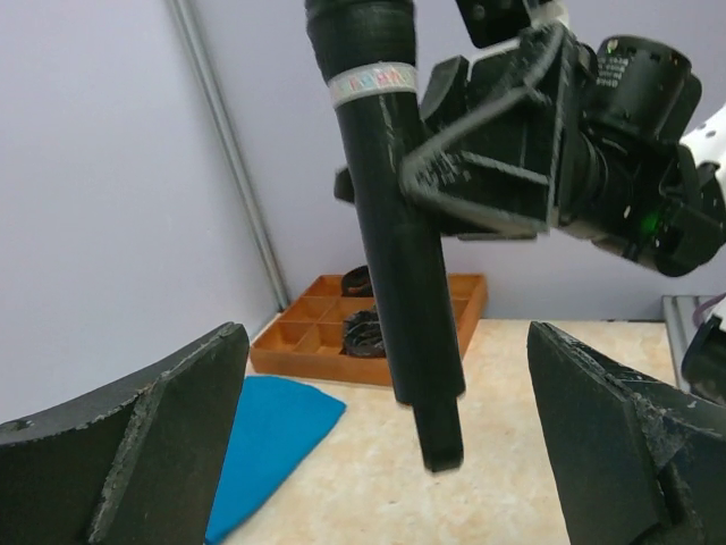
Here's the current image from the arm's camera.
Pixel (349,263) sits 0.985 m from the camera.
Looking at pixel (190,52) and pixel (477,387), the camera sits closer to pixel (477,387).
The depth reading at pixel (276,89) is 0.864 m.
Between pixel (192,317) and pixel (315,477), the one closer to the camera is pixel (315,477).
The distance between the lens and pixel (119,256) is 0.750 m.
